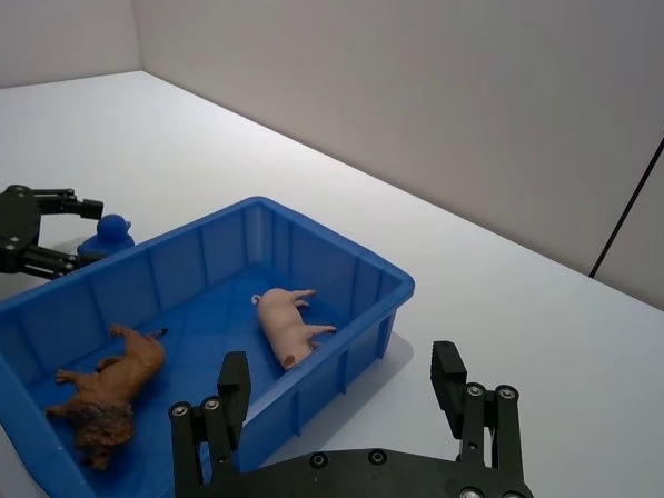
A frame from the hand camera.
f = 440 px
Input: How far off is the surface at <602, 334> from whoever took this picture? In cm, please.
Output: 39.4
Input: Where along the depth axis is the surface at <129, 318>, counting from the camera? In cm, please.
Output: 34.1
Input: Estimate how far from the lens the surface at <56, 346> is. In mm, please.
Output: 301
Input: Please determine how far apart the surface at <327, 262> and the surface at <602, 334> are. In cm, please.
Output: 25.7
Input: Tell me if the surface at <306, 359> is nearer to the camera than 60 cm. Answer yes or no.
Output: Yes
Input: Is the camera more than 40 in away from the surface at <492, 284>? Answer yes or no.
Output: No
